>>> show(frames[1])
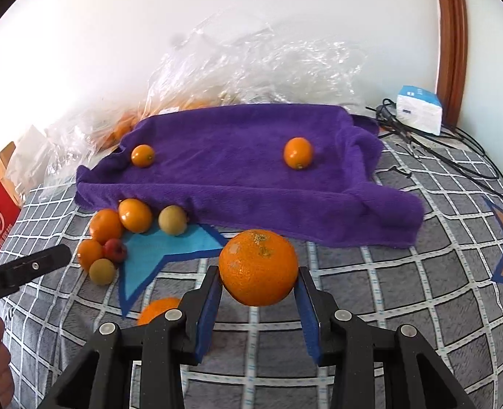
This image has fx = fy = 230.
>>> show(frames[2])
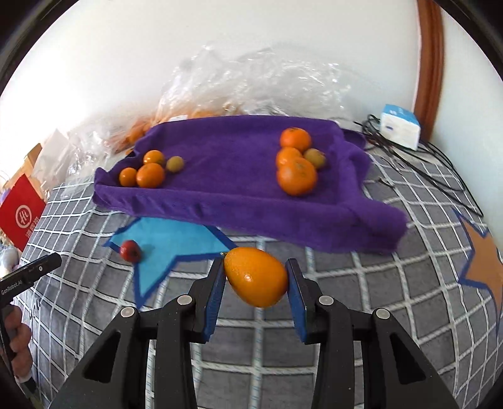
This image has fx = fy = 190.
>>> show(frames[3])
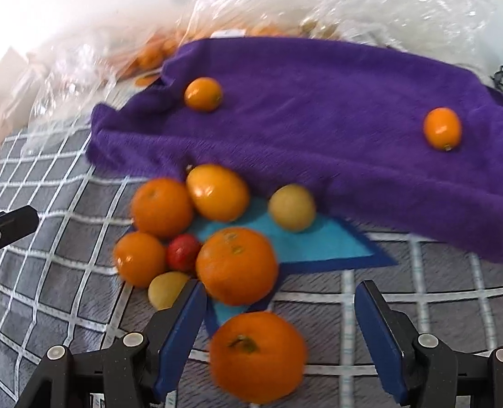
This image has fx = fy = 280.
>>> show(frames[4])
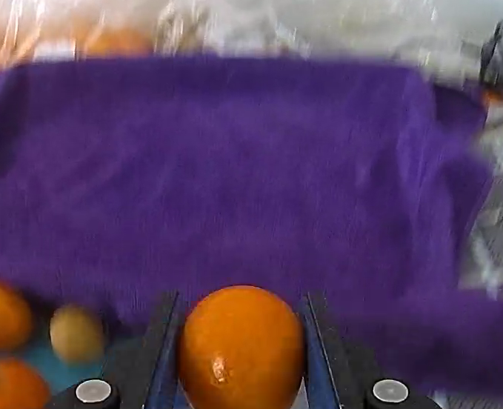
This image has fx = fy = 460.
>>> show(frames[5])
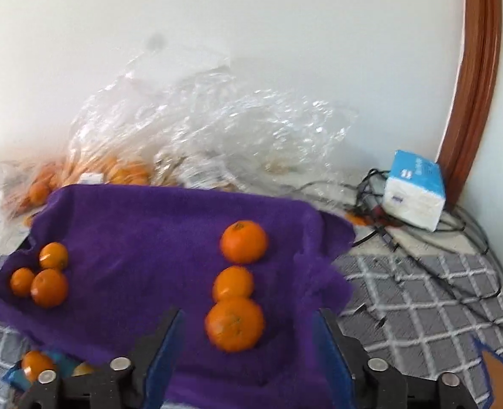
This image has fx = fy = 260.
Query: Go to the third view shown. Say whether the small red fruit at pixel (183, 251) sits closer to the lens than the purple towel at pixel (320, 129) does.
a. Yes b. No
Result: a. Yes
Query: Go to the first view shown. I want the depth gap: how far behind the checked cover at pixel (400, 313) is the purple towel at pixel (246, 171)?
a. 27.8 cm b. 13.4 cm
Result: b. 13.4 cm
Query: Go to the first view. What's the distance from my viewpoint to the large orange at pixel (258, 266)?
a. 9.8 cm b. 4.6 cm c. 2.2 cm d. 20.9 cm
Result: a. 9.8 cm
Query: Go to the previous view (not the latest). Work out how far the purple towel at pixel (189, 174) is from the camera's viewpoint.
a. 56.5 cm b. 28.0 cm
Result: b. 28.0 cm
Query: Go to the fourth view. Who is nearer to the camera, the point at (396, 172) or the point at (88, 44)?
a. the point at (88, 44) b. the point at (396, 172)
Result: b. the point at (396, 172)
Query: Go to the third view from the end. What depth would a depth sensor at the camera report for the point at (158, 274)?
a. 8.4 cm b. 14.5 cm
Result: b. 14.5 cm
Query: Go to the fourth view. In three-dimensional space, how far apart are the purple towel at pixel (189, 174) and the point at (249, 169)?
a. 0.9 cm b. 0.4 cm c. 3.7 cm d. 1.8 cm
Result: c. 3.7 cm
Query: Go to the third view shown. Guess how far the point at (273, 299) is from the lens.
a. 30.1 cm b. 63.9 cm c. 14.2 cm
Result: c. 14.2 cm
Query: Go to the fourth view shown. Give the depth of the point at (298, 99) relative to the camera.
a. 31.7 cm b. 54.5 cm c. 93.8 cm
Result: a. 31.7 cm
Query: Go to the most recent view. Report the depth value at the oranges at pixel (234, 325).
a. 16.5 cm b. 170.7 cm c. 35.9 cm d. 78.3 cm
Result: a. 16.5 cm
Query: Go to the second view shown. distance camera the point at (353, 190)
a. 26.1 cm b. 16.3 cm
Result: b. 16.3 cm
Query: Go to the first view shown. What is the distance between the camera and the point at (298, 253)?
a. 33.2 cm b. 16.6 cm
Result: b. 16.6 cm
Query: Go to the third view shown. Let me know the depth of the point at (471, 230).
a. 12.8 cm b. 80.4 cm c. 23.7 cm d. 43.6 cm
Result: a. 12.8 cm
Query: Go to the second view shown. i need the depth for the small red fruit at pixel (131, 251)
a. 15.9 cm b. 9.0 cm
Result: a. 15.9 cm
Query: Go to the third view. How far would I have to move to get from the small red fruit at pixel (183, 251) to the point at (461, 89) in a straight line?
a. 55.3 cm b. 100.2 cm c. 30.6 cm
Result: c. 30.6 cm
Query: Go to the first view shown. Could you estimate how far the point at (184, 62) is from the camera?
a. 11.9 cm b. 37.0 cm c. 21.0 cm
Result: b. 37.0 cm
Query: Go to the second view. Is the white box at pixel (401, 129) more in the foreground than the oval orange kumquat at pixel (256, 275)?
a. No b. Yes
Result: a. No
